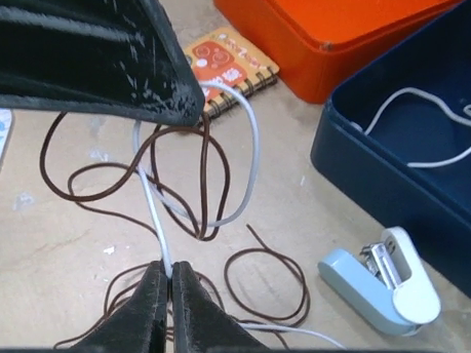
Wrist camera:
What's the minimum gripper opening that fits around the stapler seen at (385,287)? Tell me briefly.
Answer: 4.8 centimeters, roughly.
I want to know how far the small orange notebook seen at (228,62) is from the camera. Tell me briefly.
Answer: Around 38.7 centimeters.
How far does the stapler seen at (385,287) lie from the point of view of this shot? Tell me briefly.
Answer: Estimated at 26.2 centimeters.
